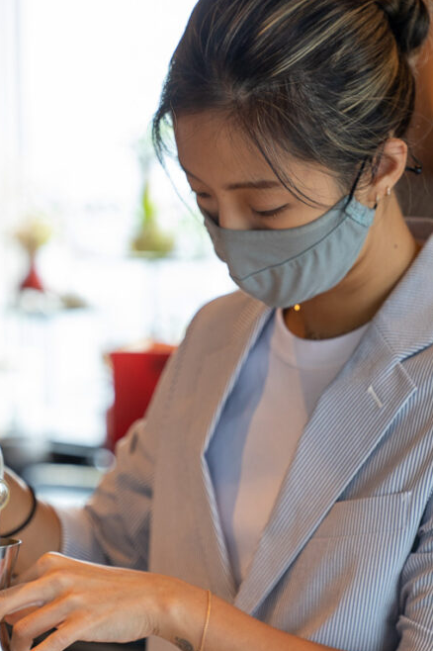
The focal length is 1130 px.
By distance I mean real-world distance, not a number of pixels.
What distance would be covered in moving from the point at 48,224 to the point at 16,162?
37 cm

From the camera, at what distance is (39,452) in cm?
250

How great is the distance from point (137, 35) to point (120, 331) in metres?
0.97

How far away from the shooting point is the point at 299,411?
128 cm

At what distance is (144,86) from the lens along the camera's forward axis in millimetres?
3675

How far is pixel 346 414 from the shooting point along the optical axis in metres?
1.18

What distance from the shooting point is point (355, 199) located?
116 cm

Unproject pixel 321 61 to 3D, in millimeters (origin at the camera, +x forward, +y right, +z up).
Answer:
(1110, 101, 254)

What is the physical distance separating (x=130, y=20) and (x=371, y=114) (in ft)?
8.73

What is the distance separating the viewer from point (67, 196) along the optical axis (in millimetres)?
3813

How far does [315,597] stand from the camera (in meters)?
1.13

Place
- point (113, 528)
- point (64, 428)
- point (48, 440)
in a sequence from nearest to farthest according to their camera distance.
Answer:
point (113, 528) → point (48, 440) → point (64, 428)

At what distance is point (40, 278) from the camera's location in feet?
11.5

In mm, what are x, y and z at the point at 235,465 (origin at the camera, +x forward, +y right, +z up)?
(1297, 22, -162)

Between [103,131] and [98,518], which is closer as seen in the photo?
[98,518]

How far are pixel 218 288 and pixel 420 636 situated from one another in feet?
8.70

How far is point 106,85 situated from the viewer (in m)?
3.71

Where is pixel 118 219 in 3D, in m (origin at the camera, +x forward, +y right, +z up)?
(3.74, -0.33, 0.35)

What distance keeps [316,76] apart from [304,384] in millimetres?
354

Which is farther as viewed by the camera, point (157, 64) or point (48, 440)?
point (157, 64)

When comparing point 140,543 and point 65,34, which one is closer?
point 140,543

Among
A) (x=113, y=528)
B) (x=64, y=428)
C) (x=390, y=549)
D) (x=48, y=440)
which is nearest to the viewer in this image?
(x=390, y=549)

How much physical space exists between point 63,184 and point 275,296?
2.73m
